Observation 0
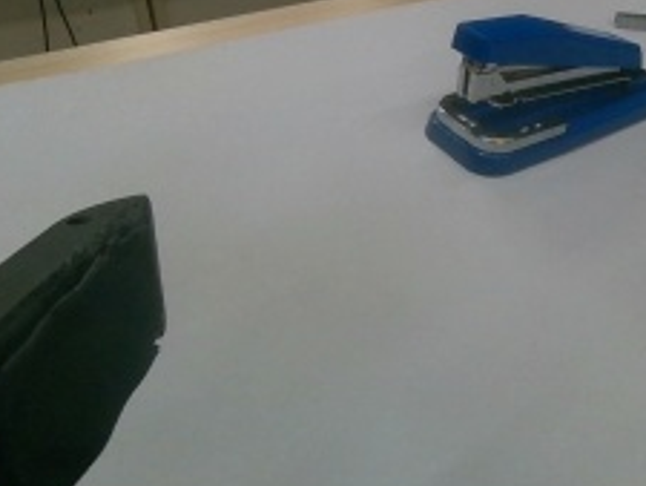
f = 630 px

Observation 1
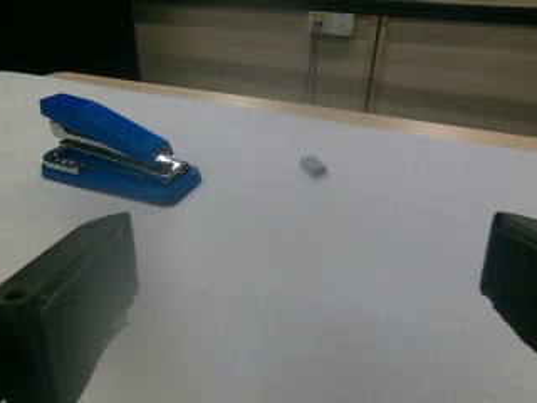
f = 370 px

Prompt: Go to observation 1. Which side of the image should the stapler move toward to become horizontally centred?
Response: right

